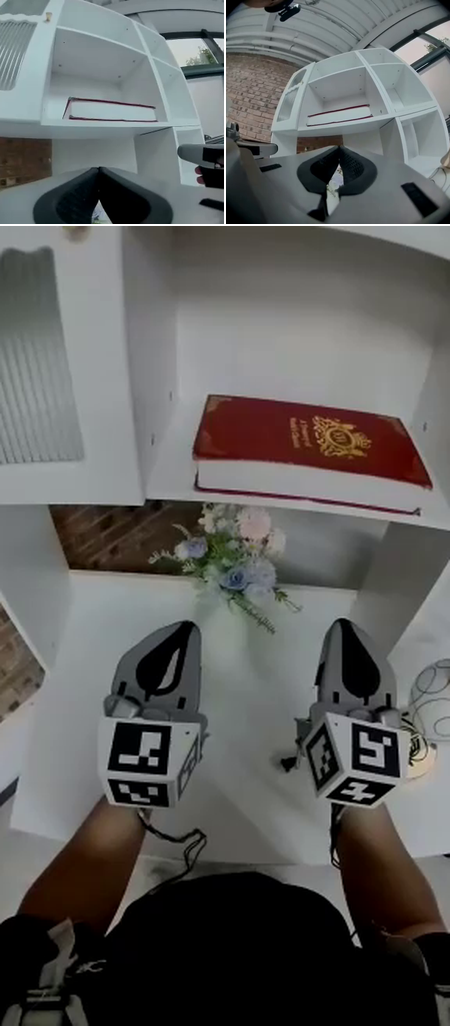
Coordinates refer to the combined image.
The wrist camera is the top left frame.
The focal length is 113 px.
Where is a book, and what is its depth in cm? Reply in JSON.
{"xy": [110, 109], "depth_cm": 28.8}
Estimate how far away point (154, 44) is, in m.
0.75
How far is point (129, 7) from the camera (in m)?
1.17
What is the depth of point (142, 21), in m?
1.15
